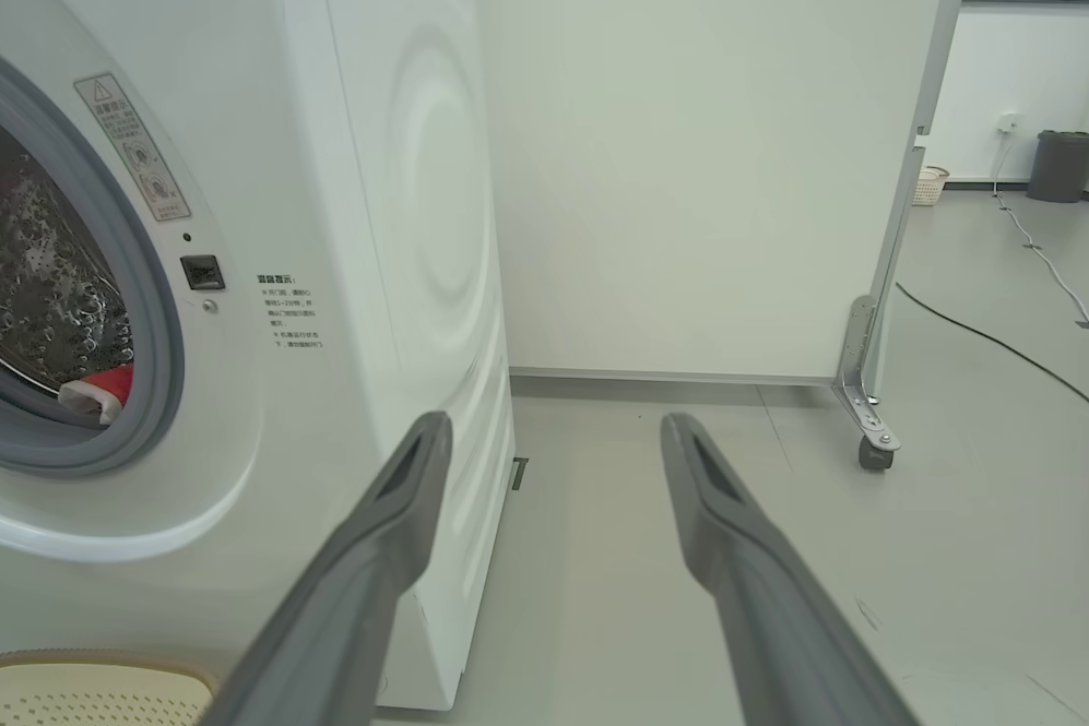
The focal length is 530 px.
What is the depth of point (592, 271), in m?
0.89
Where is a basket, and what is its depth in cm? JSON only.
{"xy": [47, 711], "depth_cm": 48.4}
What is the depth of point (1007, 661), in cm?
55.3
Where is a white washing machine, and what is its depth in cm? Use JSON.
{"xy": [168, 170], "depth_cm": 29.3}
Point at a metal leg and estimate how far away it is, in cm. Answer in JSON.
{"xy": [882, 443], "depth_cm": 80.7}
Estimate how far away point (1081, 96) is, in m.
2.23
